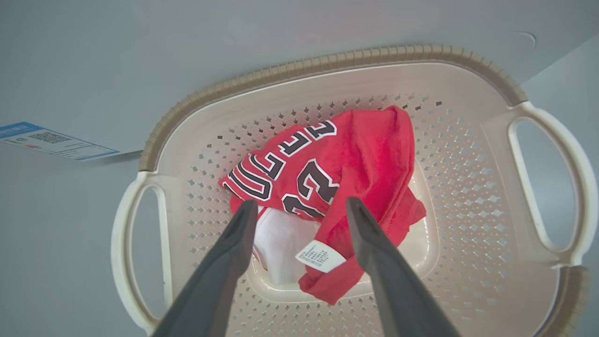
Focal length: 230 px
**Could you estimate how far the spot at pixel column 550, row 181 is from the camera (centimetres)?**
33.2 centimetres

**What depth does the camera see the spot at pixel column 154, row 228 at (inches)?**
10.2 inches

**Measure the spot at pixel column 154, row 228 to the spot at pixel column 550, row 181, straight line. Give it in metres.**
0.557 metres

